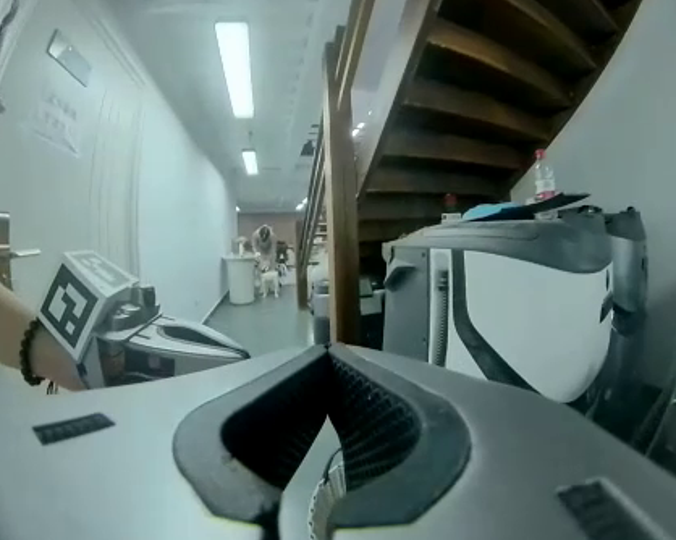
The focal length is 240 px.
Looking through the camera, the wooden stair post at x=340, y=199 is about 52.8 inches away.
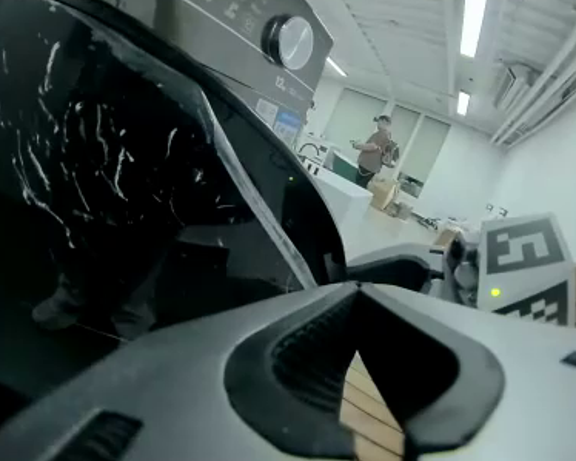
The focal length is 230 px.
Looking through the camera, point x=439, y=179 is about 148.2 inches away.
